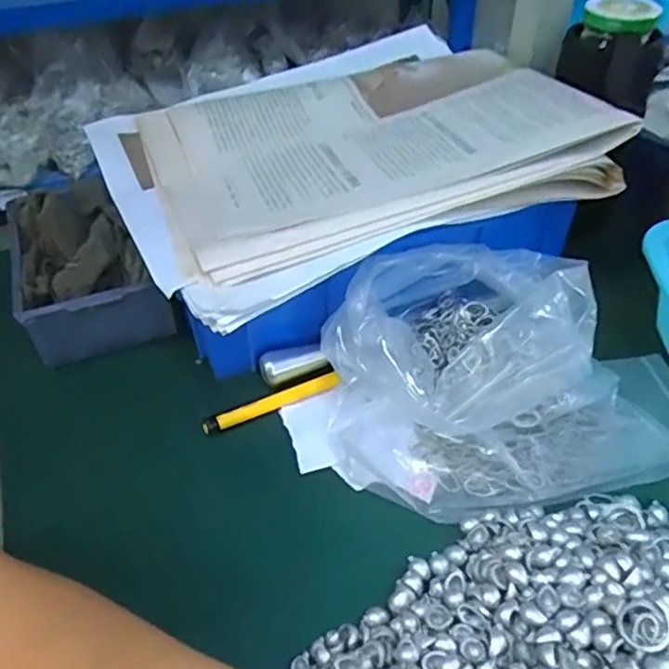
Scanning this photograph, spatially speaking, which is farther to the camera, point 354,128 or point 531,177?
point 354,128

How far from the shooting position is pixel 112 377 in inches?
17.54

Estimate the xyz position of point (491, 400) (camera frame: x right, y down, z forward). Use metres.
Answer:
(0.082, 0.034, 0.332)

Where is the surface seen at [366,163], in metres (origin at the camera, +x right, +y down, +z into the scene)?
(0.020, -0.105, 0.391)

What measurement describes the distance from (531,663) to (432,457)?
12.2 centimetres

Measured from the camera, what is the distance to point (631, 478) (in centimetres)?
35.7

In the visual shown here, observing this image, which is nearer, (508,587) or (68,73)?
(508,587)

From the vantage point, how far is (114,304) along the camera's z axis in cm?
40.9

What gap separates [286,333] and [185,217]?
0.096 m

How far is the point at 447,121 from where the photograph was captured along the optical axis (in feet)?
1.370

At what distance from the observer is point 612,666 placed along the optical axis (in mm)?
267

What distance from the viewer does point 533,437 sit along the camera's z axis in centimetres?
36.3

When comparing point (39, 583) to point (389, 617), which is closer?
point (39, 583)

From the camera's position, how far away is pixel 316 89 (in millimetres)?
464

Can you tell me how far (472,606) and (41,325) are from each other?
30.3cm

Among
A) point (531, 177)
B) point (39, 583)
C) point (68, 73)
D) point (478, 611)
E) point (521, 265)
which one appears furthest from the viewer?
point (68, 73)

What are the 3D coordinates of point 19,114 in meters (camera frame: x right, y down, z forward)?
(-1.210, -0.843, 2.431)

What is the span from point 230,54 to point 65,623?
1.822 m

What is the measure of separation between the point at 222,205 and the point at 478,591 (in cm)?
24.8

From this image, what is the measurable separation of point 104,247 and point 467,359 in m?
0.264

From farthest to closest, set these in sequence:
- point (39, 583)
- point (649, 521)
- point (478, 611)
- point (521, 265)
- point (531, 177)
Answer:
point (521, 265), point (531, 177), point (649, 521), point (478, 611), point (39, 583)

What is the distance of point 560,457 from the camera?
360 millimetres

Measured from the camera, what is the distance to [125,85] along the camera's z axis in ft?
6.463
